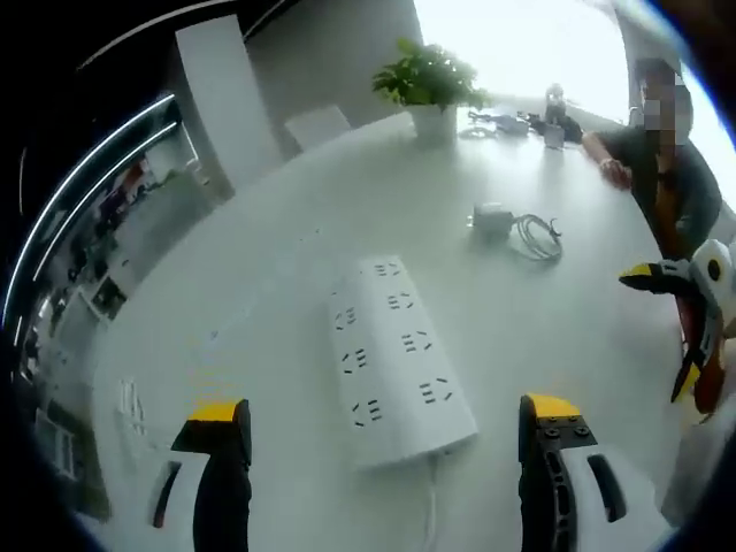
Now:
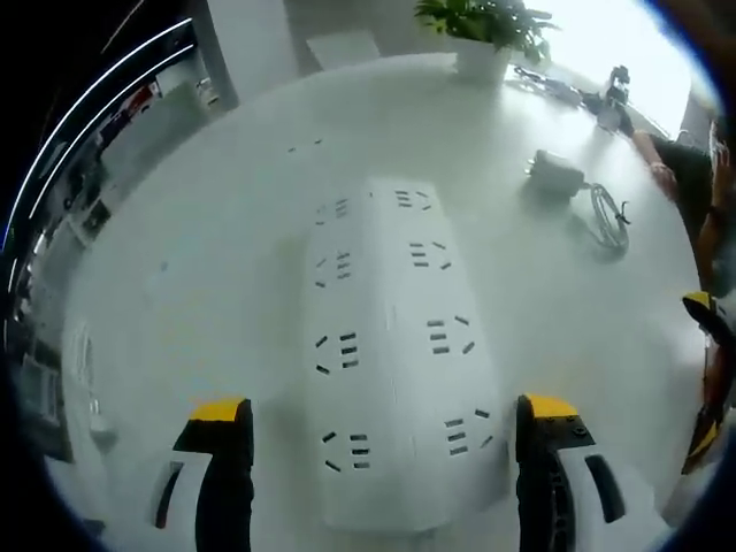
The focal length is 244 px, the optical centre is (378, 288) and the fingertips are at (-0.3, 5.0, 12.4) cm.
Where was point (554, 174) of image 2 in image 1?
[488, 221]
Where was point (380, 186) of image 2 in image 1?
[365, 265]
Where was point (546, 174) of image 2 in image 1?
[483, 223]
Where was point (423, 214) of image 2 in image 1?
[395, 278]
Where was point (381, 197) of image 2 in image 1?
[366, 272]
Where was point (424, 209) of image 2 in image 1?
[395, 275]
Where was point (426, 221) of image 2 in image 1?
[397, 284]
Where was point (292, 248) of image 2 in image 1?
[314, 319]
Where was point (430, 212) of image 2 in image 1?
[399, 276]
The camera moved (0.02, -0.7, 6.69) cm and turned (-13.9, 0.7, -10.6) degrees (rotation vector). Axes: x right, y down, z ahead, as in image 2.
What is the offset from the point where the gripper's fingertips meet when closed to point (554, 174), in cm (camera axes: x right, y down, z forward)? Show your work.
Match in image 1: (488, 221)
Lens distortion: too large to triangulate
Estimated depth ≈ 18.1 cm
Right of the camera ≈ 18.2 cm
Down from the camera ≈ -11.7 cm
Offset = (right, down, depth) - fingertips = (18.2, -11.7, 18.1) - (-0.3, 5.0, 12.4) = (18.5, -16.7, 5.7) cm
Between the fingers? no
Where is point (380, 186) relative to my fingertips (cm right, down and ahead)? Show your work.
Match in image 1: (365, 265)
Lens distortion: too large to triangulate
Estimated depth ≈ 13.8 cm
Right of the camera ≈ 0.1 cm
Down from the camera ≈ -6.1 cm
Offset = (right, down, depth) - fingertips = (0.1, -6.1, 13.8) - (-0.3, 5.0, 12.4) = (0.4, -11.1, 1.4) cm
Between the fingers? no
